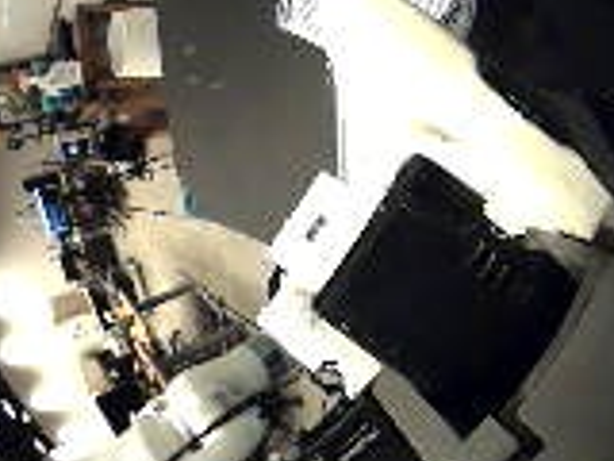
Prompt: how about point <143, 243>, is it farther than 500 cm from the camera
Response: no

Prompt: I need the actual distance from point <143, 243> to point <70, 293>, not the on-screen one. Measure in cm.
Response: As the crow flies, point <143, 243> to point <70, 293> is 270.2 cm.

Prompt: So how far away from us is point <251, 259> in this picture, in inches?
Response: From the viewpoint of this photo, point <251, 259> is 79.3 in away.

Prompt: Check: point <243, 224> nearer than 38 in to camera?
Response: yes

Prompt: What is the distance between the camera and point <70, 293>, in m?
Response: Point <70, 293> lies at roughly 4.376 m from the camera.

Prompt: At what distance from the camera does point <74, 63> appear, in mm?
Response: The depth of point <74, 63> is 846 mm.

